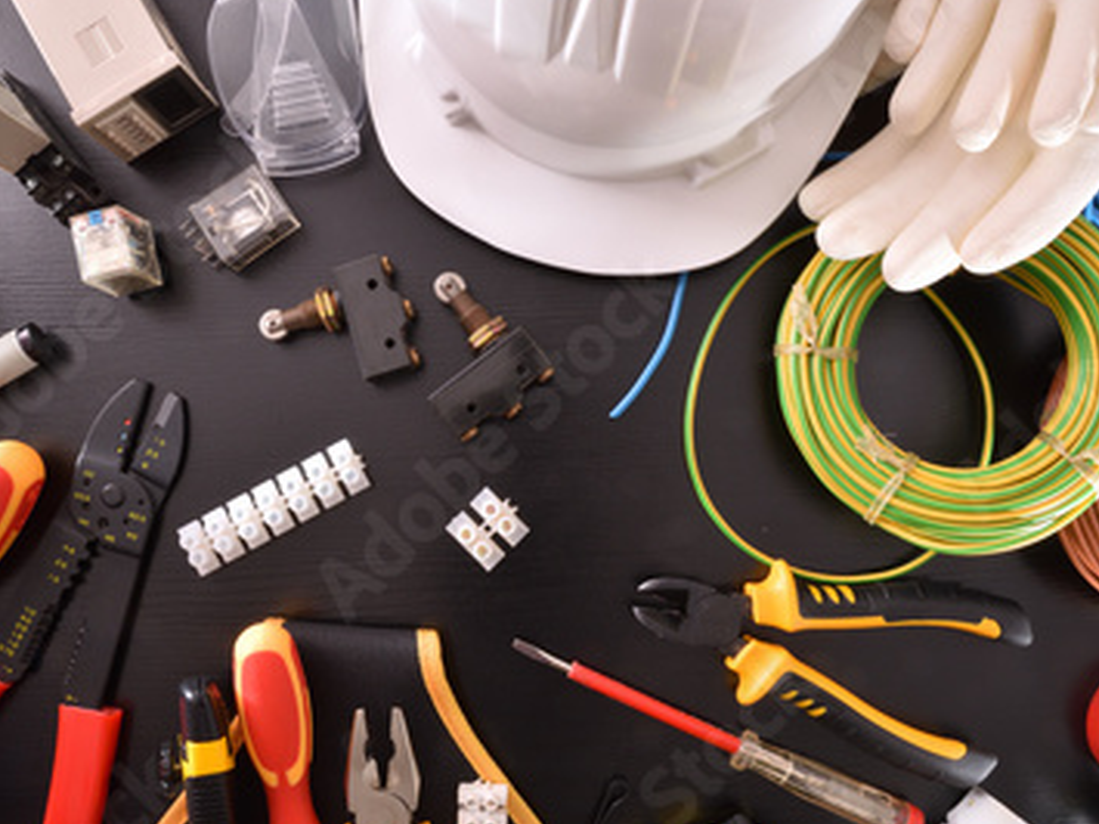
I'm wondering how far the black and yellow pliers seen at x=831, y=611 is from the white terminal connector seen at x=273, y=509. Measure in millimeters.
243 mm
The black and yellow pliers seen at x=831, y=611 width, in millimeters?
57 mm
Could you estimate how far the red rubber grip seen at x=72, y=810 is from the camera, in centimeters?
44.6 cm
